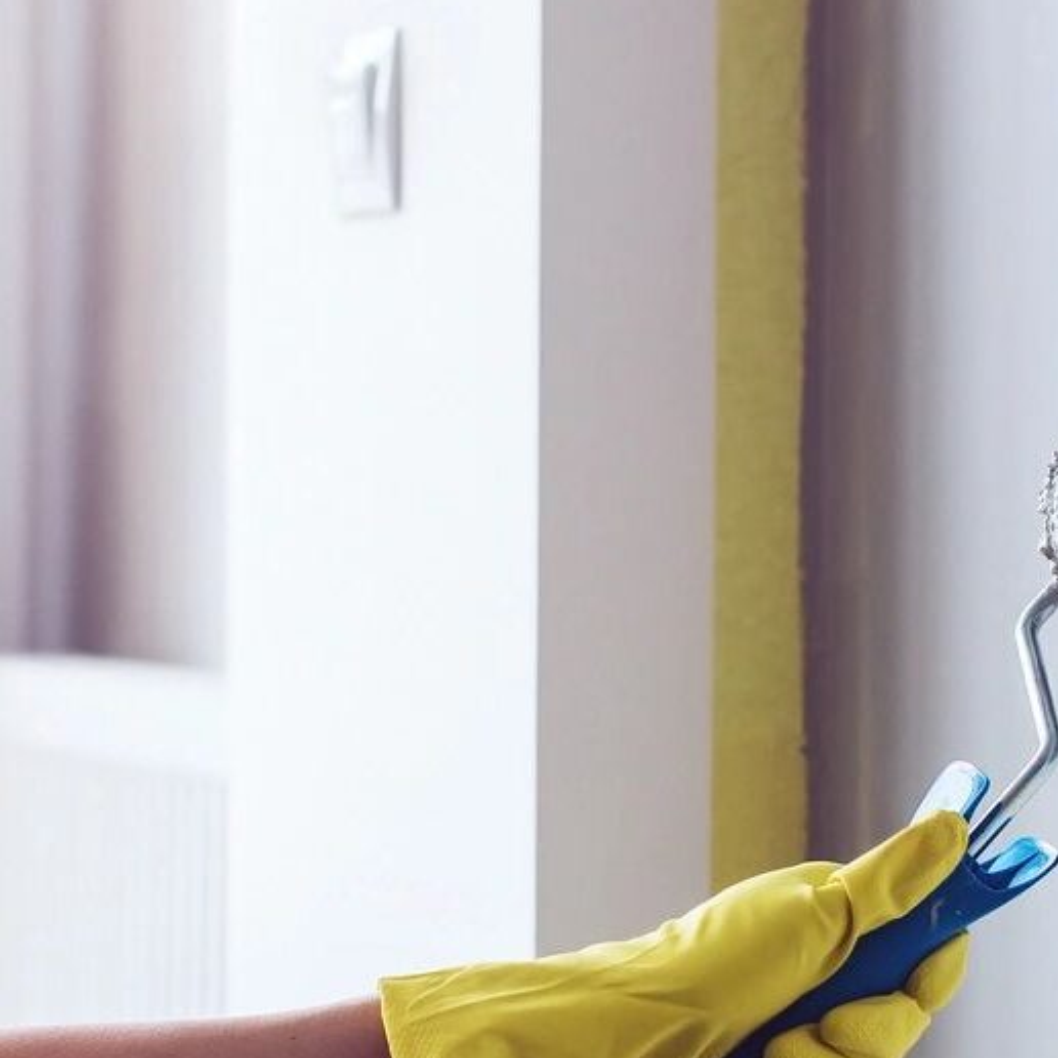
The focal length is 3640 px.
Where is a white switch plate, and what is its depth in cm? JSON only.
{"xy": [365, 124], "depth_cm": 149.6}
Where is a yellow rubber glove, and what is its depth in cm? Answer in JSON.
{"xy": [653, 1026], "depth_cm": 122.8}
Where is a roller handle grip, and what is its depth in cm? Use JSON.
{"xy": [851, 981], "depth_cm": 124.1}
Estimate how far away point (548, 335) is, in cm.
142.7
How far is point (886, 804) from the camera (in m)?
1.50
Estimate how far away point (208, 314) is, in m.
2.00
